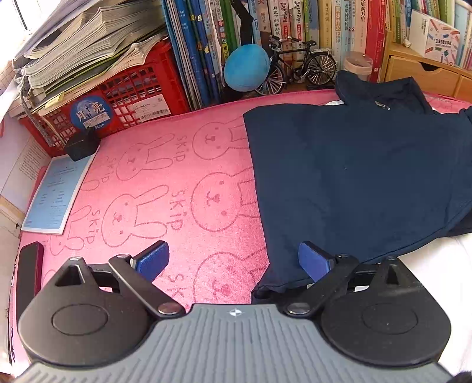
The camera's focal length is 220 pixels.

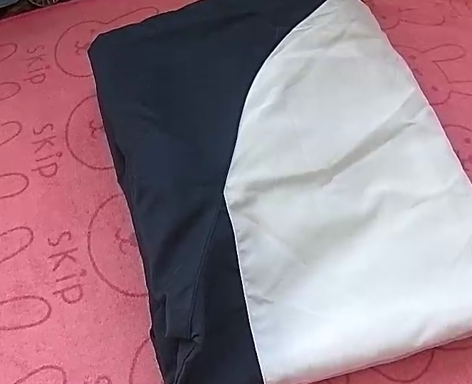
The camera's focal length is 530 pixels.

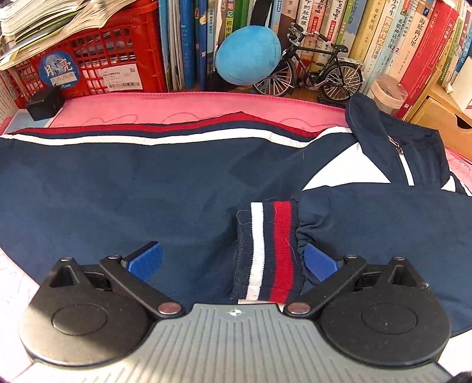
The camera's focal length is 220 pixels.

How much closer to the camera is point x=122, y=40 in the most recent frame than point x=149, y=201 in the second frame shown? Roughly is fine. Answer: 5 inches
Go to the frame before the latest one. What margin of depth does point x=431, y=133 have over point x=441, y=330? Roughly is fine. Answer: 3 inches
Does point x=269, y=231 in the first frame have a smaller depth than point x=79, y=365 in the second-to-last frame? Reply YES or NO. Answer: YES
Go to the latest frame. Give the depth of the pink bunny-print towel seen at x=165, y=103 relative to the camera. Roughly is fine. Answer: 10 inches
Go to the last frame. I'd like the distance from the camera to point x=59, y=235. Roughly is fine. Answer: 7 inches
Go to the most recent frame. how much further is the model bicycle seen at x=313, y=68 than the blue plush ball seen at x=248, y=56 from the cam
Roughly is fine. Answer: 2 inches
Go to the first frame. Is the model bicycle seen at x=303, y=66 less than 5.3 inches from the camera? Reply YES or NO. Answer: NO
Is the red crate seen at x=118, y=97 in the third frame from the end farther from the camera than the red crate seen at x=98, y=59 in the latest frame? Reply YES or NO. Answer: YES
